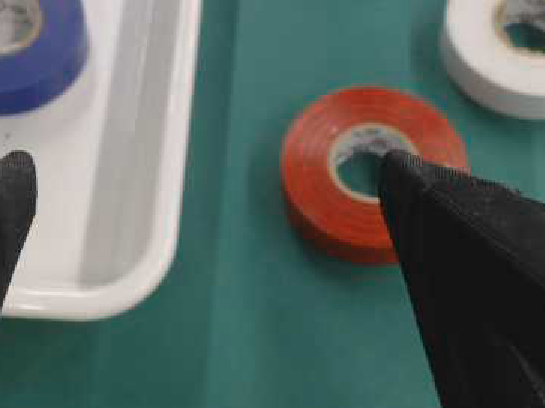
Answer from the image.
[request] Compute the depth of the spot at pixel (476, 281) in camera coordinates. Round it. Spell it out.
[reply] twelve centimetres
[request] Along the viewing direction, how far away is the spot at pixel (379, 236)? Round it. Spell it out.
[reply] thirty-seven centimetres
[request] In the actual world, the spot at pixel (463, 342) is how far from the spot at pixel (476, 281)? Round it. Spell it out.
[reply] two centimetres
[request] In terms of distance from the camera, does the spot at pixel (541, 156) exceed the spot at pixel (463, 342)? Reply YES or NO.
[reply] YES
[request] Report the depth value at the spot at pixel (60, 8). Round it. Spell it out.
[reply] forty-one centimetres
